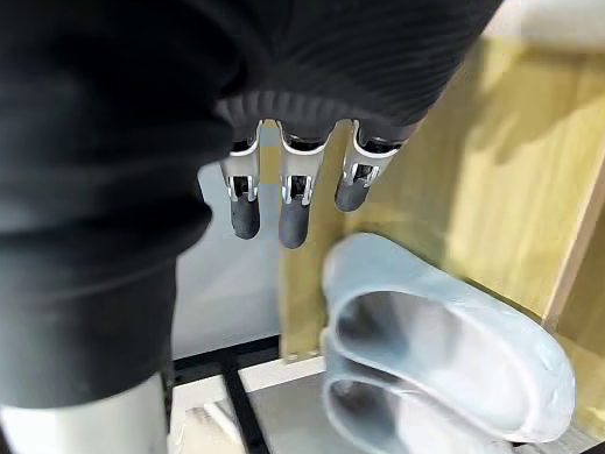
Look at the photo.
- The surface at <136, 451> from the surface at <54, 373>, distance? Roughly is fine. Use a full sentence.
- The surface at <54, 373> lies at a distance from the surface at <136, 451> of about 2cm.
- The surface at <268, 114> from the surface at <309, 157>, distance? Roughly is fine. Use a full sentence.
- The surface at <309, 157> lies at a distance from the surface at <268, 114> of about 5cm.
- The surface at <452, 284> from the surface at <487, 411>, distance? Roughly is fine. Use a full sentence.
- The surface at <487, 411> lies at a distance from the surface at <452, 284> of about 8cm.
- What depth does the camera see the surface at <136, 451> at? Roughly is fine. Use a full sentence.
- The surface at <136, 451> appears at a camera distance of 6cm.
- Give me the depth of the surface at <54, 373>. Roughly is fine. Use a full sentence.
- The distance from the camera to the surface at <54, 373> is 5cm.
